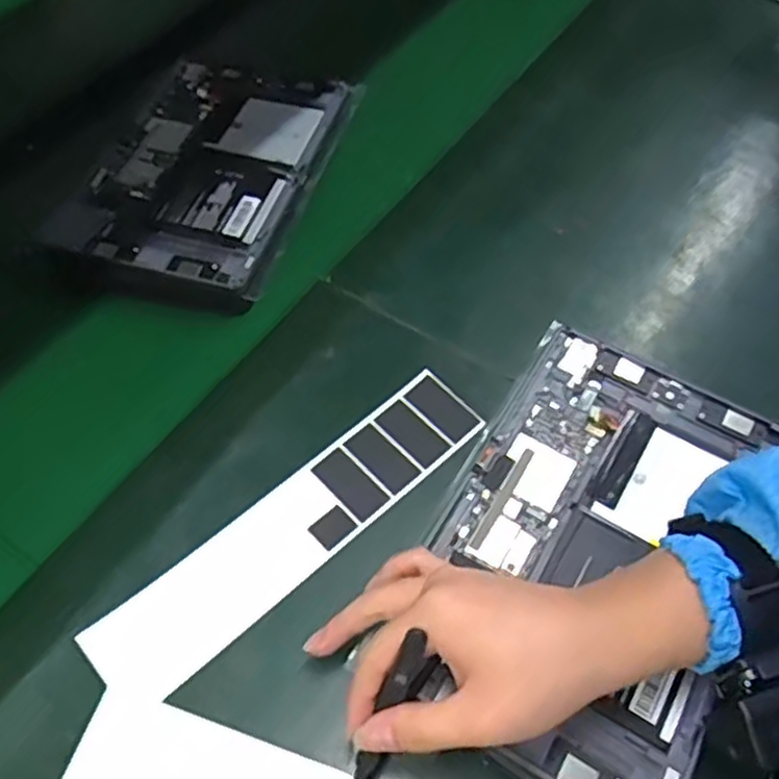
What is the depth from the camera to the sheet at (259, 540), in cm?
45.5
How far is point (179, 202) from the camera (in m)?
0.597
